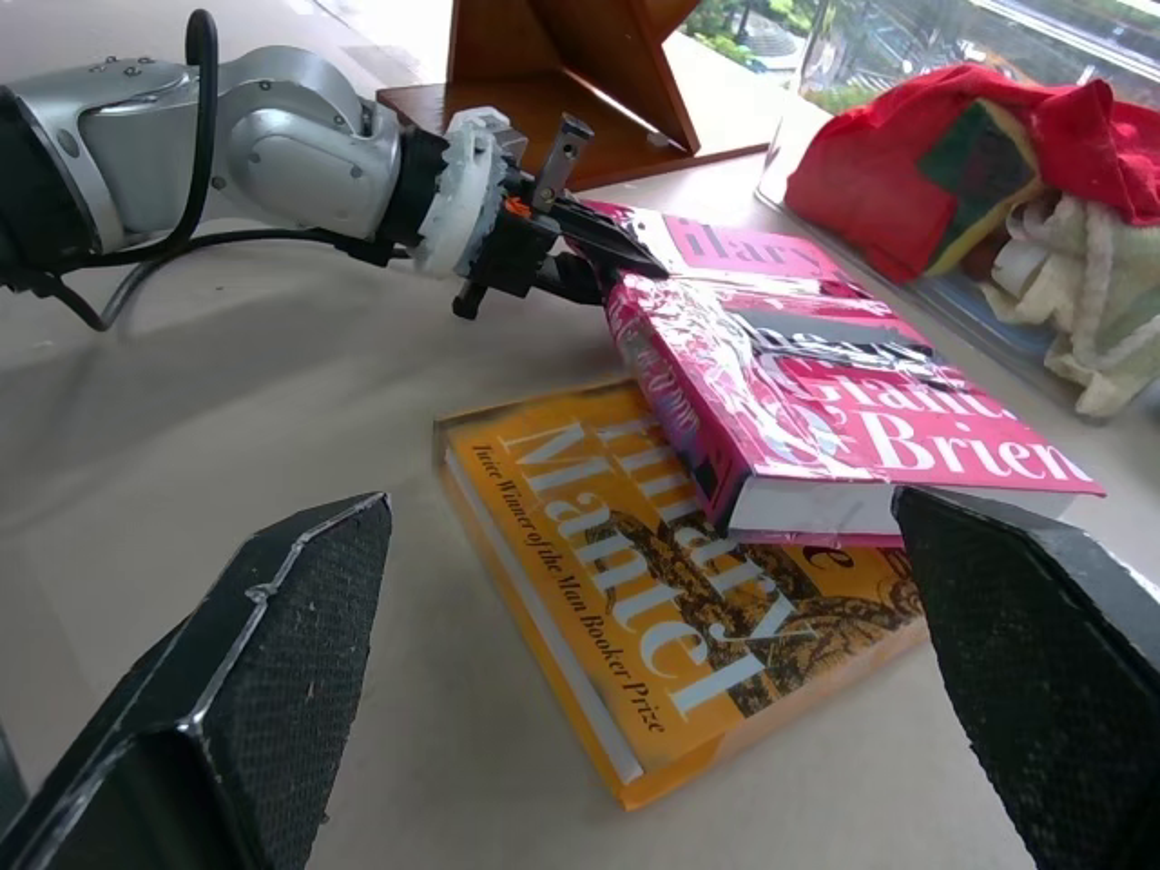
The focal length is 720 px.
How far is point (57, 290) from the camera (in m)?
0.256
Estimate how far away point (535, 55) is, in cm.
55.2
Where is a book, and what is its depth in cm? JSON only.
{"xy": [682, 642], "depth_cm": 21.3}
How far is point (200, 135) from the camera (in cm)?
23.7
